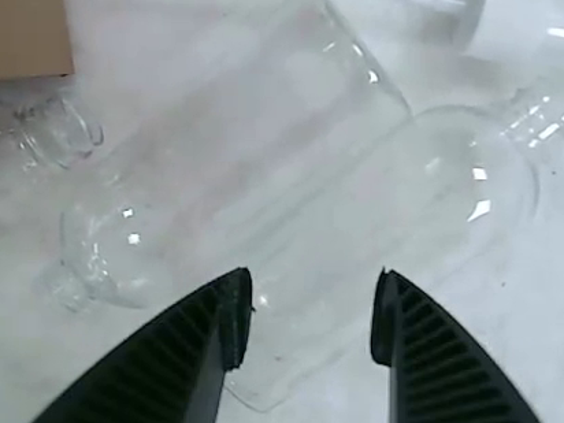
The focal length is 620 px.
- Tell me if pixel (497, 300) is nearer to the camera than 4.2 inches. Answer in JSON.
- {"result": false}
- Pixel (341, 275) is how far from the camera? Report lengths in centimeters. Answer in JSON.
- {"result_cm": 19.7}
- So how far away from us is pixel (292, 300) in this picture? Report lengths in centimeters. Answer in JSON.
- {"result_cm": 20.0}
